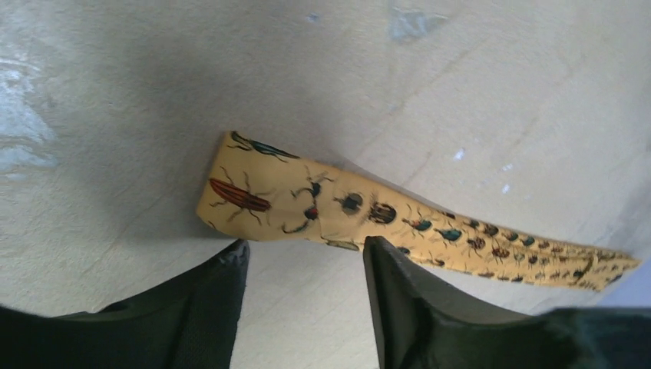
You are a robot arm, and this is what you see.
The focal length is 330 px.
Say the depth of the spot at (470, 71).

0.157 m

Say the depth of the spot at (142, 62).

0.098 m

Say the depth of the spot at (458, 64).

0.152 m

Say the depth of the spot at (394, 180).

0.177 m

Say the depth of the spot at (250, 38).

0.107 m

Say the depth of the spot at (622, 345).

0.031 m

